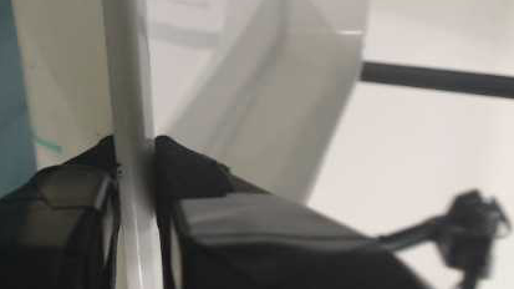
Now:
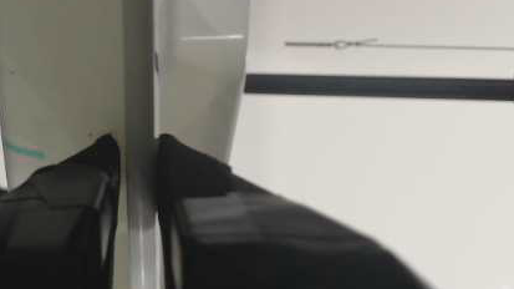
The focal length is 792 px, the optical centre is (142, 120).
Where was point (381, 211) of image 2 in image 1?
out of view
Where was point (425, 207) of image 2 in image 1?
out of view
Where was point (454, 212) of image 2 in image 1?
out of view
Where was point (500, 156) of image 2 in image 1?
out of view
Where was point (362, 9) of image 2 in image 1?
out of view
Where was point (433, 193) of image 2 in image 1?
out of view
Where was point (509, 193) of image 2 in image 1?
out of view
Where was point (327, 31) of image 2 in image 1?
out of view
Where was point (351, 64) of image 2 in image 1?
out of view
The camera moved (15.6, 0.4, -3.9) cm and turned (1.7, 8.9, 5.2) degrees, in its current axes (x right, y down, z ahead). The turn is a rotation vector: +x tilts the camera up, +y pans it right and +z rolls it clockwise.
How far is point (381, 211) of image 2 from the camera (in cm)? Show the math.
In image 1: out of view, so can't triangulate
Depth by eye ~ 154.2 cm
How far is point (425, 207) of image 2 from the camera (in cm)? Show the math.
In image 1: out of view, so can't triangulate
Depth by eye ~ 151.9 cm
